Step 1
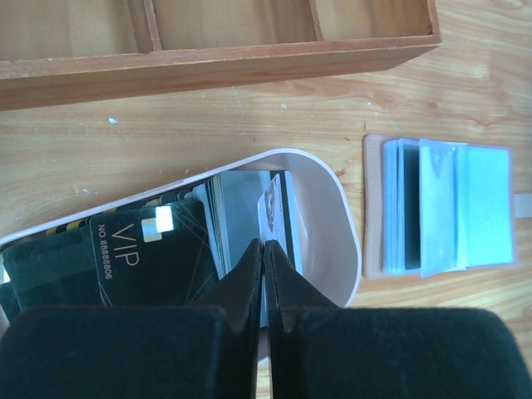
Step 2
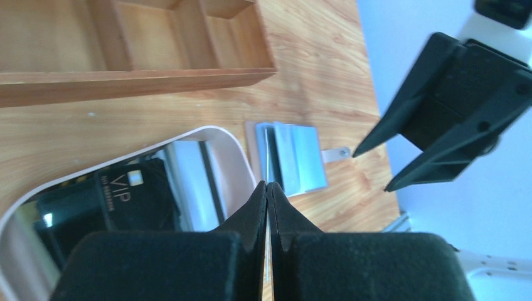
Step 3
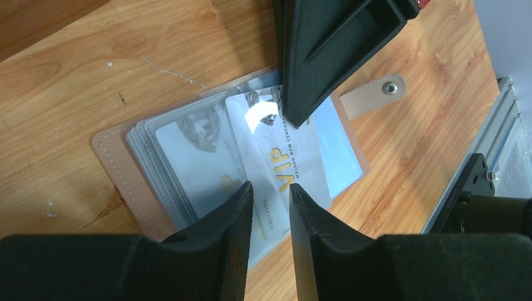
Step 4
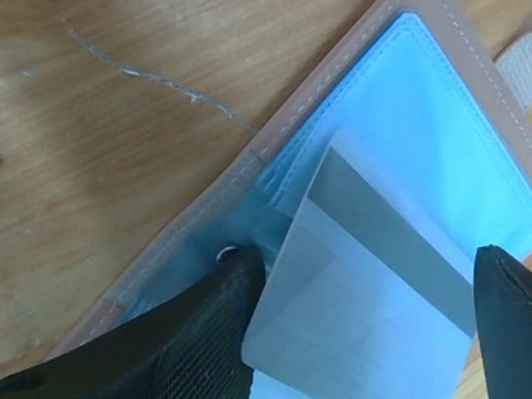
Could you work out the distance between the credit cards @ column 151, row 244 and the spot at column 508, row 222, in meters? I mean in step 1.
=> 0.292 m
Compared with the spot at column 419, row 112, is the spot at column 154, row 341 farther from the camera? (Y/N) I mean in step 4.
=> N
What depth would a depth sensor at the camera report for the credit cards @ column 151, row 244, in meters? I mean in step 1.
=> 0.172 m
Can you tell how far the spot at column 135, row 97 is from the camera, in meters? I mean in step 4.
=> 0.131 m
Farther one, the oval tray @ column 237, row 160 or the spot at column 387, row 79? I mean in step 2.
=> The spot at column 387, row 79
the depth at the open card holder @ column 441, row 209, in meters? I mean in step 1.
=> 0.261 m
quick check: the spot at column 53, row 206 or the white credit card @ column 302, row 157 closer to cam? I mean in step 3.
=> The spot at column 53, row 206
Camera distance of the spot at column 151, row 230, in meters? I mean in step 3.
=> 0.137 m
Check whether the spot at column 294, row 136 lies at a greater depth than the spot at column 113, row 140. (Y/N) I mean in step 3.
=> Y
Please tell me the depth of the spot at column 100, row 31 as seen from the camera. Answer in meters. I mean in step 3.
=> 0.129 m
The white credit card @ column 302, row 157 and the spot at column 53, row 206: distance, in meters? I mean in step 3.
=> 0.131 m
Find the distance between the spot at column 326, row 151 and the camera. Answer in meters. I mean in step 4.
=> 0.146 m
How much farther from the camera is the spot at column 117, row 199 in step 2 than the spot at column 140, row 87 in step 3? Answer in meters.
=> 0.056 m
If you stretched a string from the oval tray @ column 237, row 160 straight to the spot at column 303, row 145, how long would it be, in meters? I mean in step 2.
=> 0.154 m
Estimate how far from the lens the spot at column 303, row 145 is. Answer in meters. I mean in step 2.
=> 0.409 m
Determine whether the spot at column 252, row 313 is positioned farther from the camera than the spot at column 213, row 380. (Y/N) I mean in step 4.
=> Y
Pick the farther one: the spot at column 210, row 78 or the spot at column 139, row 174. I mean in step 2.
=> The spot at column 210, row 78
